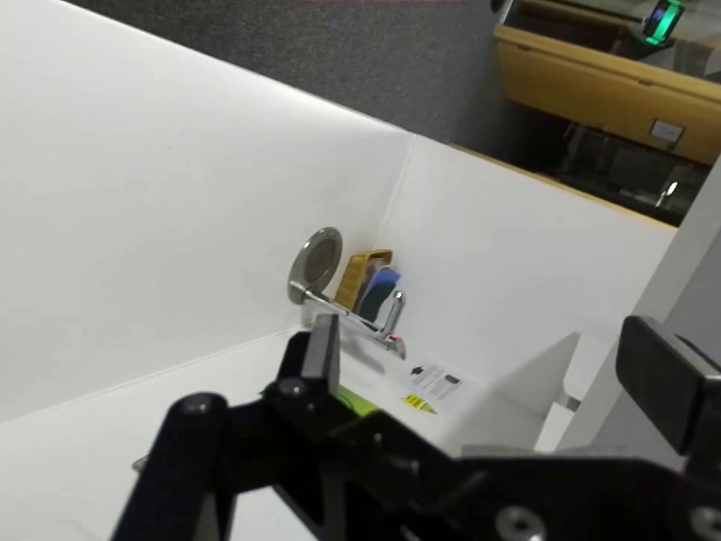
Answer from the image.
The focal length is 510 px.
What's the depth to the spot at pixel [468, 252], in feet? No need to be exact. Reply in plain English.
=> From the look of it, the spot at pixel [468, 252] is 5 feet from the camera.
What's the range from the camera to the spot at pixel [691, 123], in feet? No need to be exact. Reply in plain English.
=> The depth of the spot at pixel [691, 123] is 14 feet.
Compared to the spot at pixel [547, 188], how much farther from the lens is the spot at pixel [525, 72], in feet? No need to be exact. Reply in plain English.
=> The depth offset of the spot at pixel [525, 72] relative to the spot at pixel [547, 188] is 11 feet.
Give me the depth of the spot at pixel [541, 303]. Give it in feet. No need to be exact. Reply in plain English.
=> The spot at pixel [541, 303] sits 5 feet from the camera.
